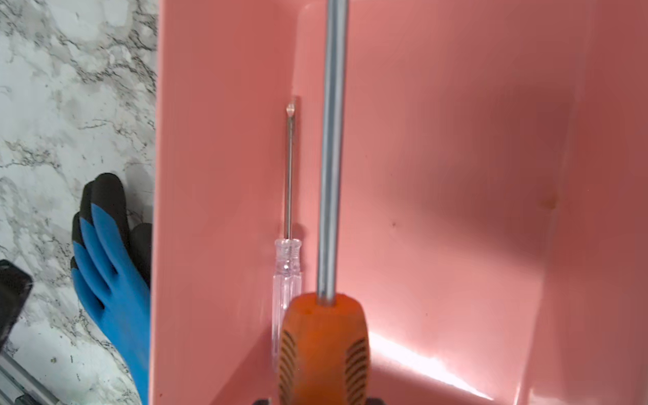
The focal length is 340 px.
I'm wondering how far the surface at x=252, y=150 is from the surface at x=114, y=280. Answer in a sentence.
Answer:
My estimate is 14.2 cm.
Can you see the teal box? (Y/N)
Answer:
N
Answer this for the image: the surface at x=109, y=328 closer to the camera than the surface at x=234, y=1? (Y/N)
Answer:
N
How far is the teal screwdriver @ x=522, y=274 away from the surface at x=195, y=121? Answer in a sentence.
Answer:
I don't see the teal screwdriver anywhere in the frame.
